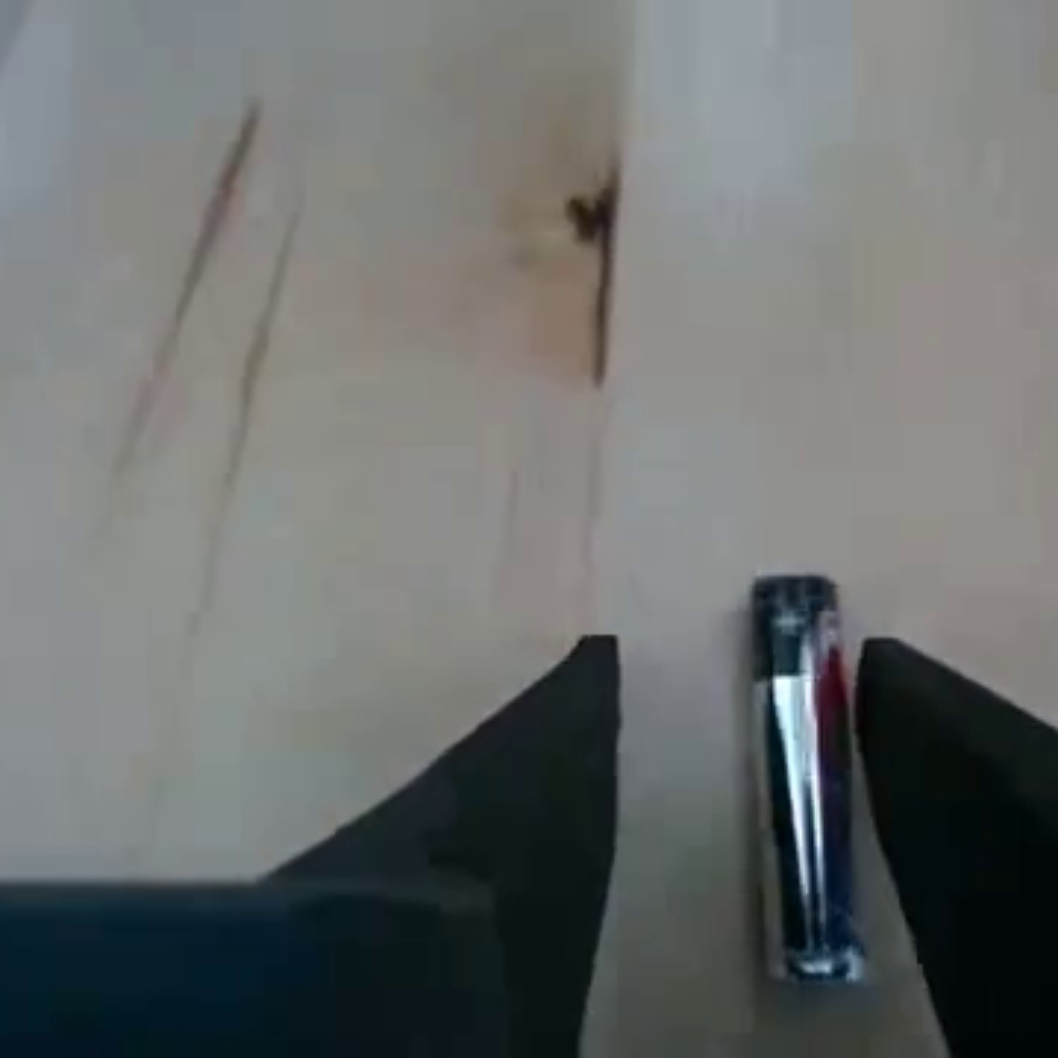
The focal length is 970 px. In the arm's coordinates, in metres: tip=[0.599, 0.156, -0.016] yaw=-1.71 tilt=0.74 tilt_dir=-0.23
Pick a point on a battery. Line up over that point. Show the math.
Battery: at (803, 771)
Where the gripper would land: (754, 694)
Error right in the picture ≈ 0.002 m
Error up in the picture ≈ -0.011 m
Picture right, in the arm's axes = (cos(yaw), sin(yaw)) = (cos(-1.71), sin(-1.71)) = (-0.139, -0.990)
Picture up, in the arm's axes = (-sin(yaw), cos(yaw)) = (0.990, -0.139)
Move = error right × picture right + error up × picture up = 0.002 × (-0.139, -0.990) + (-0.011) × (0.990, -0.139) = (-0.011, 0.000) m
New position = tip + move = (0.599, 0.156) + (-0.011, 0.000) = (0.588, 0.156) m
Length of the move = √((-0.011)² + 0.000²) = 0.011 m
Lined up before the move (within 0.02 m)? 0.011 < 0.02, so yes
